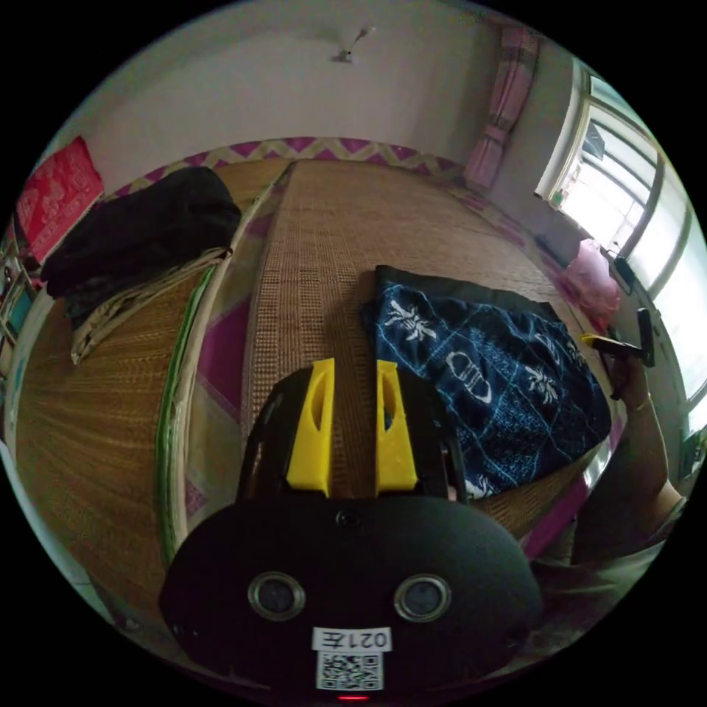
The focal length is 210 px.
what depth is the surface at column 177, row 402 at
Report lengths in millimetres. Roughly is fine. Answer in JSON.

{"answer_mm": 234}

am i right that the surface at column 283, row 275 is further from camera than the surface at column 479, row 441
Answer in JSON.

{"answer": true}

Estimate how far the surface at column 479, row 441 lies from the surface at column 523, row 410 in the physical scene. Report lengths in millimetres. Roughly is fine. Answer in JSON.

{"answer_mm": 126}

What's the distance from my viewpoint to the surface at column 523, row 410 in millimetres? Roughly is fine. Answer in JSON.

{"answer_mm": 297}

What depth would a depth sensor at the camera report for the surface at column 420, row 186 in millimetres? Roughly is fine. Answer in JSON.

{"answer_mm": 1039}

